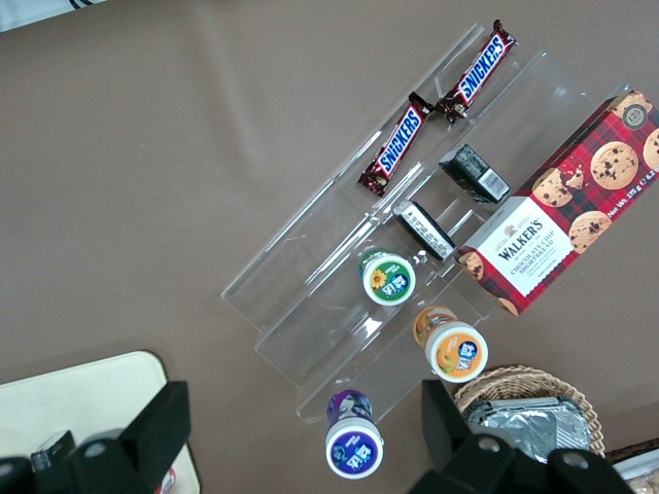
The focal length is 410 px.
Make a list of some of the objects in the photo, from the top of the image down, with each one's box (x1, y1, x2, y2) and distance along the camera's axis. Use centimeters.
- chocolate candy bar: [436, 20, 518, 125]; 50.4 cm
- clear acrylic display stand: [222, 26, 594, 433]; 58.5 cm
- chocolate candy bar: [358, 93, 433, 197]; 51.7 cm
- chocolate candy bar: [439, 144, 510, 204]; 43.8 cm
- chocolate candy bar: [393, 200, 456, 260]; 43.9 cm
- wicker basket: [455, 366, 604, 457]; 57.8 cm

